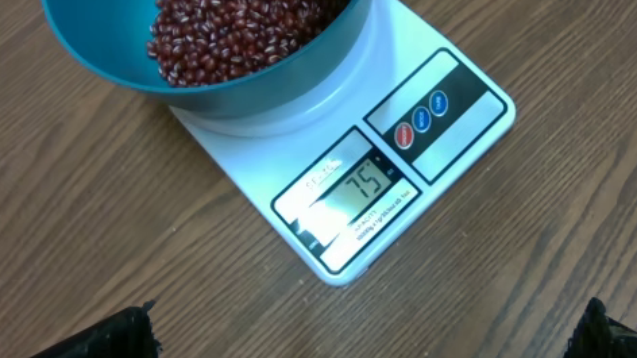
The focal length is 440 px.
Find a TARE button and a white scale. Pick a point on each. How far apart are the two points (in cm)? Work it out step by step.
TARE button: at (420, 114), depth ~ 25.8 cm
White scale: at (343, 162), depth ~ 25.2 cm
Gap in the image plane ~ 5.3 cm
Depth gap = 25.8 - 25.2 = 0.6 cm
Straight-line distance = sqrt(gap in the image plane**2 + depth gap**2) = sqrt(5.3**2 + 0.6**2) = 5.3 cm
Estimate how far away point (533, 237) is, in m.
0.250
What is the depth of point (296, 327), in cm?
24.7
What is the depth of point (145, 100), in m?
0.301
